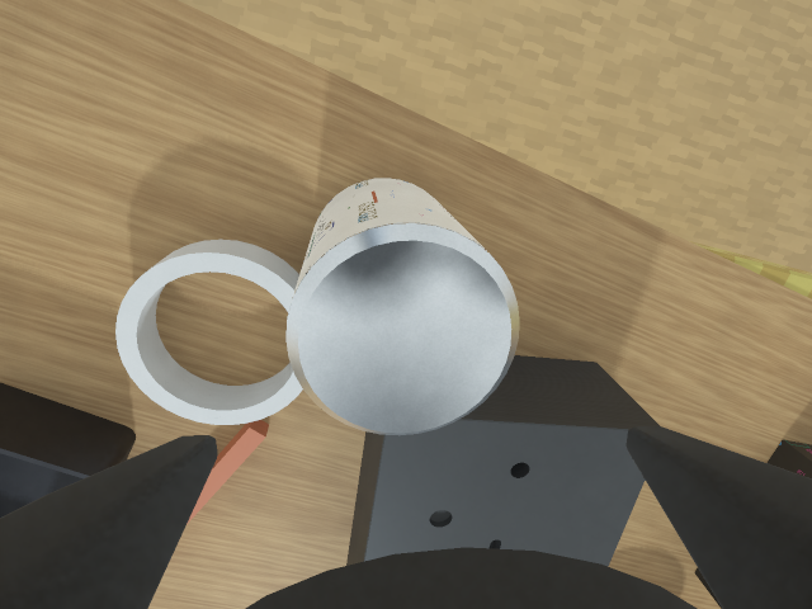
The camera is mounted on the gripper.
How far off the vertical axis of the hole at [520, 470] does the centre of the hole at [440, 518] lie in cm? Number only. 4.6
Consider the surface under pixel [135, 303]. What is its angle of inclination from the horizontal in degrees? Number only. 1
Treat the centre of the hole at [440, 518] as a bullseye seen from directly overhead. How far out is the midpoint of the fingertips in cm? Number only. 11.6
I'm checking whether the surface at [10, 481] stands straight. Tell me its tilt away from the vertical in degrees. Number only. 90
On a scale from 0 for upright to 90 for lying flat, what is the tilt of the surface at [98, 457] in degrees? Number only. 0
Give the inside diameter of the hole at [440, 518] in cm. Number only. 1.1
